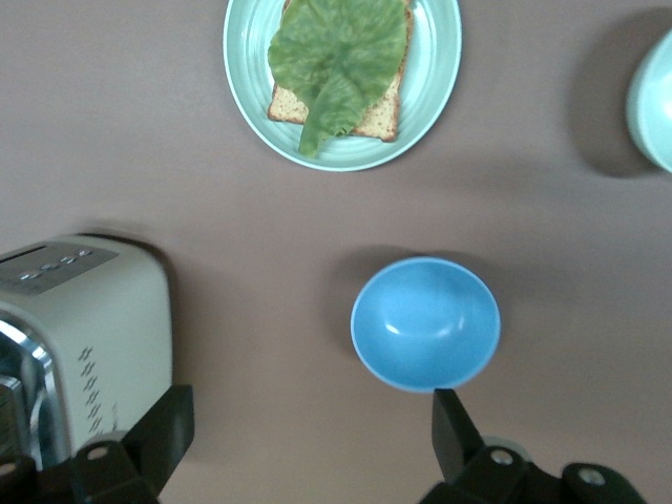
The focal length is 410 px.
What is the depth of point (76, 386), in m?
0.30
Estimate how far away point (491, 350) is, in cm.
37.1
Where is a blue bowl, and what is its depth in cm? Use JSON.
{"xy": [425, 326], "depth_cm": 41.7}
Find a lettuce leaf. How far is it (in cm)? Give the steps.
Location: (337, 51)
Opposite edges: (274, 78), (393, 78)
Size in pixels = 393 - 274 = 119 px
Actual size ≈ 9.9 cm
Depth = focal length * actual size / size in pixels = 410 * 9.9 / 119 = 34.1 cm
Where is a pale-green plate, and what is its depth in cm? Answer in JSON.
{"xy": [253, 20], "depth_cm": 35.2}
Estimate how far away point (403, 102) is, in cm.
36.1
